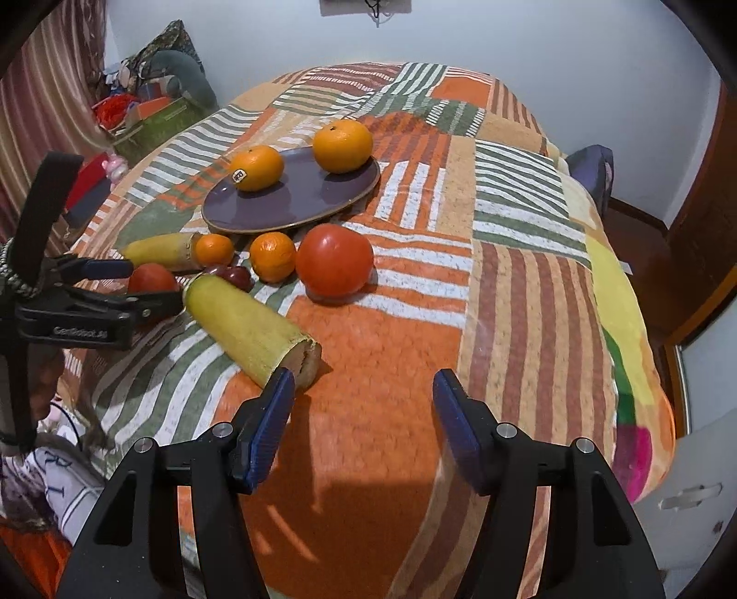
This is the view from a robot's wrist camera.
**Question:** Determine whether pixel (278, 119) or pixel (554, 349) is closer to the camera.
**Answer:** Pixel (554, 349) is the nearer one.

**Question:** camera to pixel (283, 127) distance pls
**Answer:** Somewhere near 42.5 centimeters.

**Question:** how far away is pixel (443, 404) from the camera in this shot
**Answer:** Pixel (443, 404) sits about 9.7 centimeters away.

**Question:** What's the 3D distance pixel (169, 274) to pixel (283, 127)?
**Answer:** They're about 37.4 centimeters apart.

**Question:** Pixel (134, 378) — depth?
**Answer:** I'd say 13.7 centimeters.

